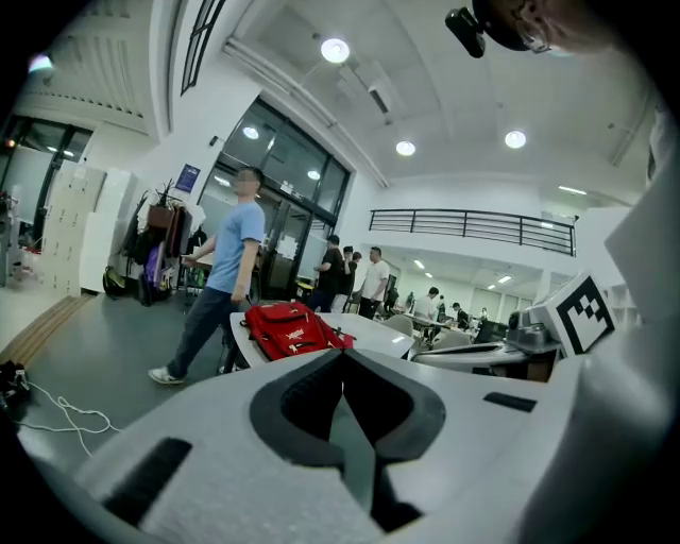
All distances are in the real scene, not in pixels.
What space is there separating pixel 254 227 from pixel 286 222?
3.05m

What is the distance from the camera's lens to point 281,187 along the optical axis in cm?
329.0

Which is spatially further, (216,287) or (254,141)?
(254,141)

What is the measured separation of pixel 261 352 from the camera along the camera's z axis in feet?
1.63

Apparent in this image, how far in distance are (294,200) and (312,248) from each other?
141.0 centimetres

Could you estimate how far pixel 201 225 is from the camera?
208.2 cm

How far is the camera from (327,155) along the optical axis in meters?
4.19

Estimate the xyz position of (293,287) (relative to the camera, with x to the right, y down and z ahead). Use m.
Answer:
(-1.232, 0.411, 4.198)

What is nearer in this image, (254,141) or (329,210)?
(254,141)

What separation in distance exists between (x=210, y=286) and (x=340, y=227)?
4128 mm

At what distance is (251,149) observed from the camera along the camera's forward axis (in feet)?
8.78

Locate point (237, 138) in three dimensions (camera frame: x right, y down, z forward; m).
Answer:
(-2.092, -2.734, 2.390)

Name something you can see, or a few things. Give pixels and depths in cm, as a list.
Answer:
- backpack [289, 330]: 63.9 cm

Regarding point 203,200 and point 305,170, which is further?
point 305,170

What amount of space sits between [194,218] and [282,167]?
2.34 m

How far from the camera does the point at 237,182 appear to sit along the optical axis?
95.3 centimetres

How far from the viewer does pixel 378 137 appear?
153.79 inches

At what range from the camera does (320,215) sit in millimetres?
4341
